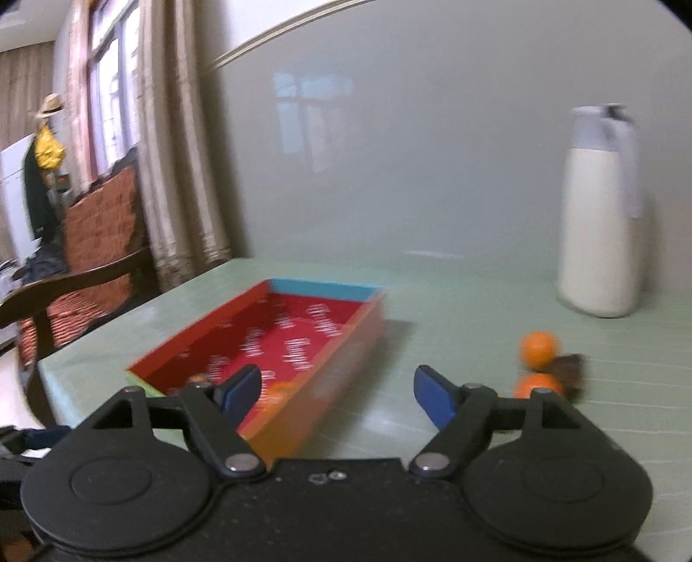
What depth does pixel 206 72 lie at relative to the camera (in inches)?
26.30

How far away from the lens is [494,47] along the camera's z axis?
1.140ft

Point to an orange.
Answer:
(279, 396)

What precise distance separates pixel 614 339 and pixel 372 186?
0.471m

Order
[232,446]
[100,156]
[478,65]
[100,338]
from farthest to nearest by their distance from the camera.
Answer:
[100,156] > [100,338] > [478,65] > [232,446]

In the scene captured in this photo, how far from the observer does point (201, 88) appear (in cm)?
70.1

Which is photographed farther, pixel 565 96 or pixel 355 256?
pixel 355 256

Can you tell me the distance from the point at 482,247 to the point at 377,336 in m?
0.277

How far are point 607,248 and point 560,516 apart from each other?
38.8 cm

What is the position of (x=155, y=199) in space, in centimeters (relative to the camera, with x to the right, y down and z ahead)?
(-47.9, -25.1, 71.3)

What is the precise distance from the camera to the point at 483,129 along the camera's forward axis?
1.386 feet

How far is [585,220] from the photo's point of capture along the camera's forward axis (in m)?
0.298

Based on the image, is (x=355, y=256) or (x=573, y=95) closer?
(x=573, y=95)

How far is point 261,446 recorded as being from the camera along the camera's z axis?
0.606ft

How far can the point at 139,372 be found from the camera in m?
0.261

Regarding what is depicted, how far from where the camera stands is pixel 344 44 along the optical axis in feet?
1.552

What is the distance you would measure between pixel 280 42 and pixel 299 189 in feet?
1.161

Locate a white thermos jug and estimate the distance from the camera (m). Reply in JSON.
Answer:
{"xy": [598, 233], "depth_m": 0.285}

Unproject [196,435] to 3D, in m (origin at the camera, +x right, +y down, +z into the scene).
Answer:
(-0.035, 0.035, 0.068)
